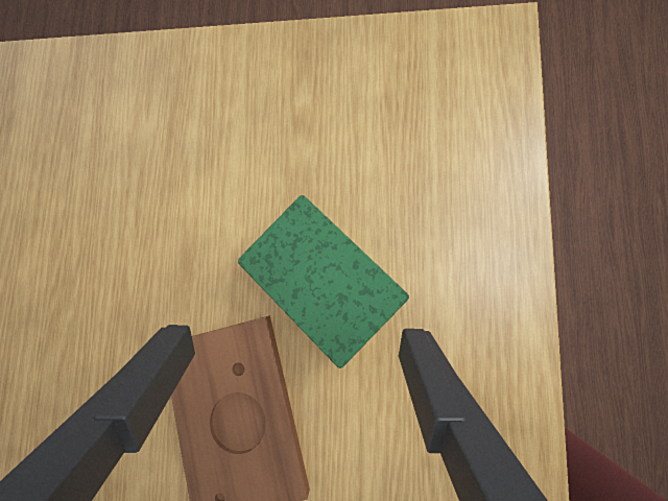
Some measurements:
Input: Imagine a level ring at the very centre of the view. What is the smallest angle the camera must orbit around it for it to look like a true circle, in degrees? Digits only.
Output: 8
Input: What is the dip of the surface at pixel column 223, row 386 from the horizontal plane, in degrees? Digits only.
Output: 0
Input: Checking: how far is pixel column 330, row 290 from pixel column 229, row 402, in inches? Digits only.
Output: 4
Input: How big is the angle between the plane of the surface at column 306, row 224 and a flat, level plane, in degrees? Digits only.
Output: 0
